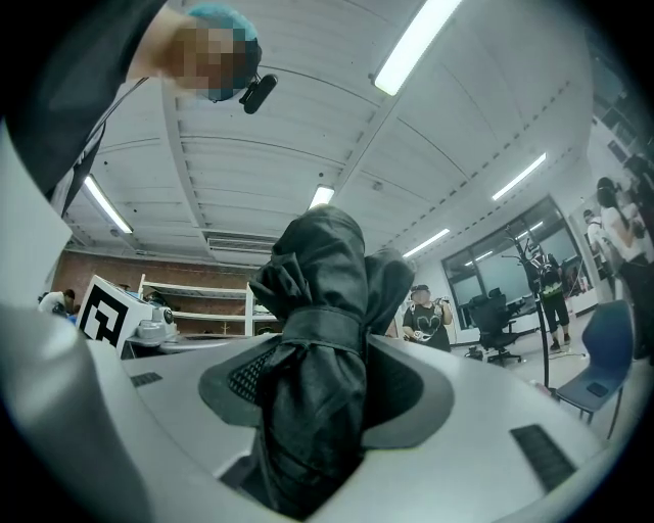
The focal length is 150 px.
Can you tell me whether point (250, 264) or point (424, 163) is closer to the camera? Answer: Point (424, 163).
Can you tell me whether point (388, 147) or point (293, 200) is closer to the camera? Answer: Point (388, 147).
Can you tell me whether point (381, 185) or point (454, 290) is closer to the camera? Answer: Point (381, 185).
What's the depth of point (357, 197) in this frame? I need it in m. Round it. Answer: 2.2 meters.
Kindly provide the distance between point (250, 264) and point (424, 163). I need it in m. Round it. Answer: 3.6 meters.
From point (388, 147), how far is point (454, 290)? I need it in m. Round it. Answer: 4.4 meters.
